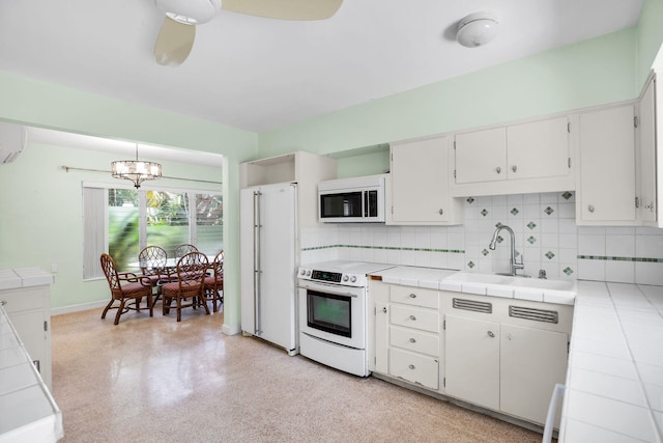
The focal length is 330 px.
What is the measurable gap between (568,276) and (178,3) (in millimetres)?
2851

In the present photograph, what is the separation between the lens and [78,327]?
13.8ft

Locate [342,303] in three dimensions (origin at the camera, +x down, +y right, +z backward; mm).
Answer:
(720, 96, -2867)

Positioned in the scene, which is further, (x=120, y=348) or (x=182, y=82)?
(x=120, y=348)

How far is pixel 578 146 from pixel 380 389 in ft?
7.23

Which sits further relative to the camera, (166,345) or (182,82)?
(166,345)

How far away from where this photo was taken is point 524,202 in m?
2.48

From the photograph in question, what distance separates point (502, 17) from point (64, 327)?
5.59 meters

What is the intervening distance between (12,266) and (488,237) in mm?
5884

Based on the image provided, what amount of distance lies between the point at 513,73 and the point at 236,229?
10.4 ft

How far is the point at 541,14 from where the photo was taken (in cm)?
184

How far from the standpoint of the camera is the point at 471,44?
1.97 m

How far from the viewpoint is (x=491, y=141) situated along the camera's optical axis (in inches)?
92.7

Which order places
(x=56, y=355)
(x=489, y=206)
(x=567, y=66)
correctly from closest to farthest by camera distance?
(x=567, y=66)
(x=489, y=206)
(x=56, y=355)

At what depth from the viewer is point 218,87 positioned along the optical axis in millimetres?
2775

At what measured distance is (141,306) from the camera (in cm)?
527

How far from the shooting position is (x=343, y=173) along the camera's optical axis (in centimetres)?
363

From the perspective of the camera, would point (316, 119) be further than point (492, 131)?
Yes

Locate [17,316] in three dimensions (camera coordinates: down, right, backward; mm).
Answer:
(669, -2207, -2289)

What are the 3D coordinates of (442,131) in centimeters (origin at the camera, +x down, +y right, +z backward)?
(-74, 91, -267)

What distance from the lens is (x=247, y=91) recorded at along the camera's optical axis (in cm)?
288

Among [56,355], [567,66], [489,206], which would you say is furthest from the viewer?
[56,355]

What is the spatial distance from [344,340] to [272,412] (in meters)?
0.81
